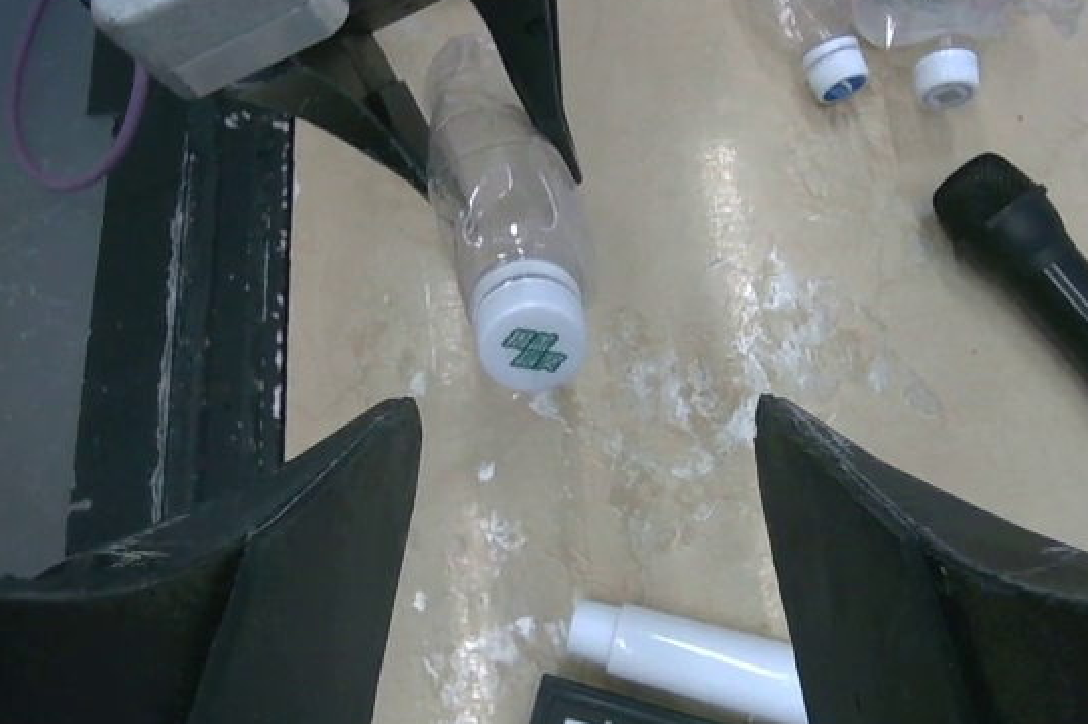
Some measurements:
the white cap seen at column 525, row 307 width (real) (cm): 2.8
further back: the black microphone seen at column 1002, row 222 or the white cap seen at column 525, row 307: black microphone
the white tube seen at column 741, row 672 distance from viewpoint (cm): 33.9
